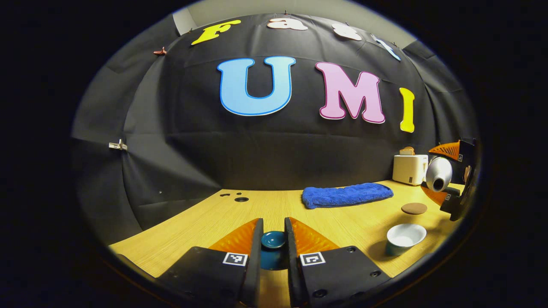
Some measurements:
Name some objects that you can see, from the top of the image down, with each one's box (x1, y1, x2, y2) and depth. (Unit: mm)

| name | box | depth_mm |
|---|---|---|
| blue letter U | [217, 56, 296, 116] | 492 |
| pink letter M | [316, 62, 385, 124] | 495 |
| blue towel | [302, 183, 393, 209] | 456 |

